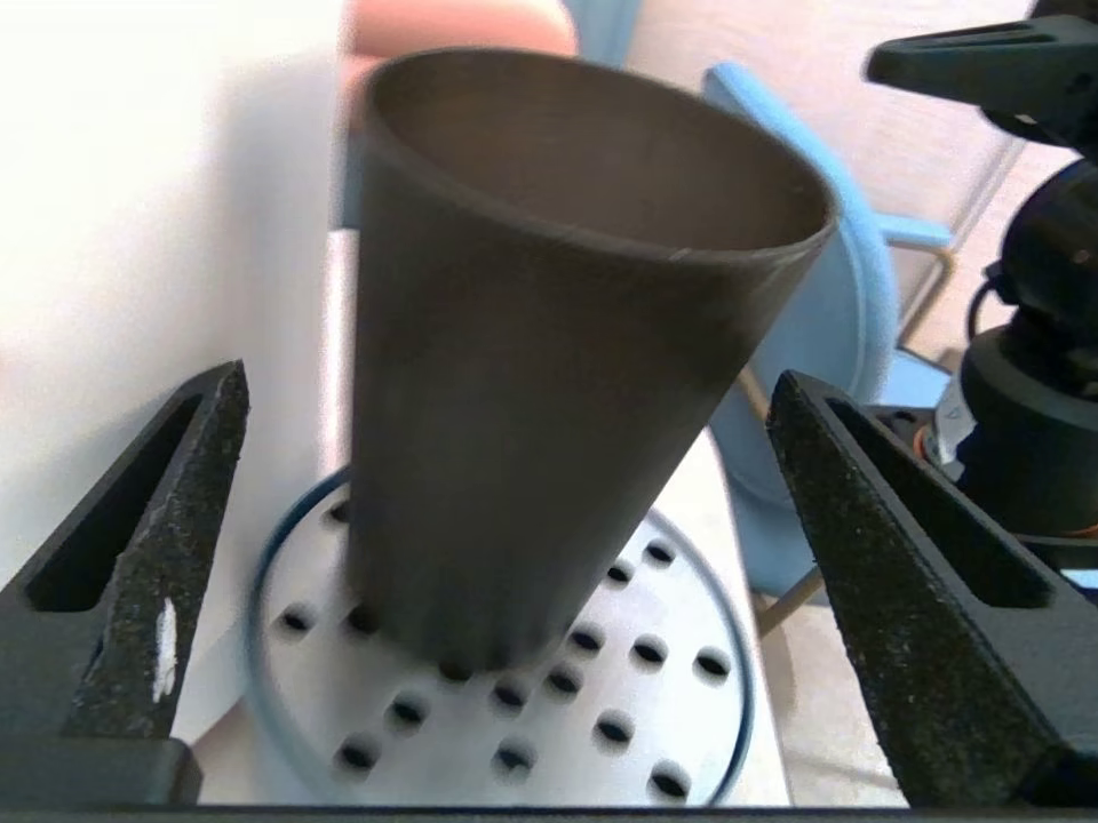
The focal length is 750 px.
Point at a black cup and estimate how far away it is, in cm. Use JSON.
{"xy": [581, 364], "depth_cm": 11.4}
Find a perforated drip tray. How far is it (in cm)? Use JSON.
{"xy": [612, 724], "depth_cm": 17.4}
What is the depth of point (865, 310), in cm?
55.9
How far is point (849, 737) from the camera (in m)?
1.089
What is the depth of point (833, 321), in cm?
60.5
